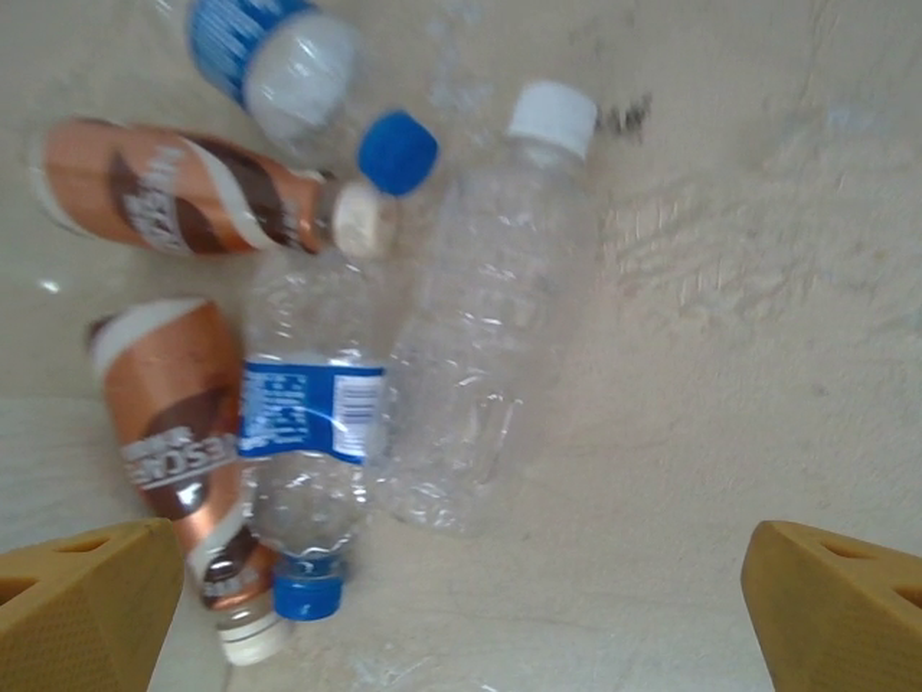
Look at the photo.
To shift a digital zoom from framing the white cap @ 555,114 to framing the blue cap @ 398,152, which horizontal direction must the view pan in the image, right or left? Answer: left
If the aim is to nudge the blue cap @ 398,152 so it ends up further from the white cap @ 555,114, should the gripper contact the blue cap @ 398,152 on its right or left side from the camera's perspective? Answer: right
